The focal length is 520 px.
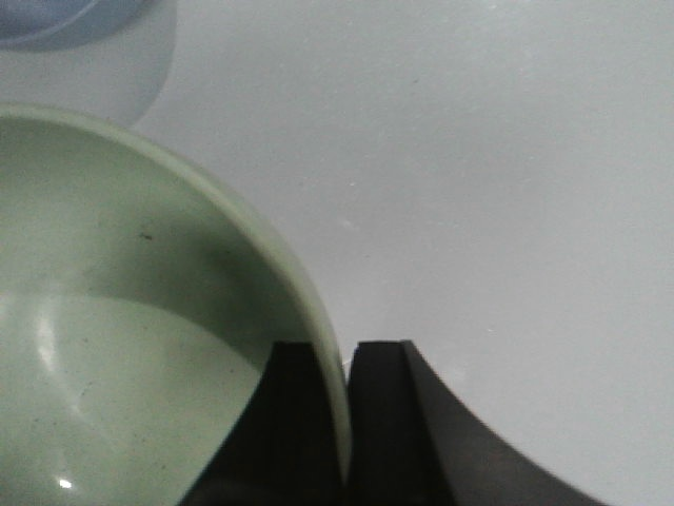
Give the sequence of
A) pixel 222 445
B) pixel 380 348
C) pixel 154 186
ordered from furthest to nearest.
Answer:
pixel 154 186
pixel 380 348
pixel 222 445

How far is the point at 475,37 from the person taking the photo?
260 mm

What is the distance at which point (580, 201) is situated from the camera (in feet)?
0.830

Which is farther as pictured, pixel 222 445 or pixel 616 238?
pixel 616 238

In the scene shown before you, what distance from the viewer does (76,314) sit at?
156 mm

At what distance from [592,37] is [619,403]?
0.176 metres

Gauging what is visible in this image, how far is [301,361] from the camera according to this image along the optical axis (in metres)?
0.105

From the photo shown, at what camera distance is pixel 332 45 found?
10.57 inches

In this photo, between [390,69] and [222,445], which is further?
[390,69]

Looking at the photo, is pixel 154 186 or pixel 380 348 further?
pixel 154 186

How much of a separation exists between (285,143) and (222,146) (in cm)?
3.4

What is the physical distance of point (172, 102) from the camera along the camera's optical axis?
0.277 meters

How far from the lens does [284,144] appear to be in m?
0.270

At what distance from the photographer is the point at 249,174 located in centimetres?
27.1

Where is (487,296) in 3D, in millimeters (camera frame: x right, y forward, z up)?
(76, 257, -28)

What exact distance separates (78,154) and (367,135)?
156 millimetres

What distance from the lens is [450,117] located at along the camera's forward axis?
0.855ft

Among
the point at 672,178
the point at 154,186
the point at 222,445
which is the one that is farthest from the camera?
the point at 672,178

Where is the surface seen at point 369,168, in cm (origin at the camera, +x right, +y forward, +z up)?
(1.8, 26.5, 3.7)

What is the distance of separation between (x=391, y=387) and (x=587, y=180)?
0.652ft

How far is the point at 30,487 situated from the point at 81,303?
53mm

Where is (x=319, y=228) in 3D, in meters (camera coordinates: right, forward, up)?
(-0.007, 0.266, 0.006)

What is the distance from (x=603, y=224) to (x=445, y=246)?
7.5 cm
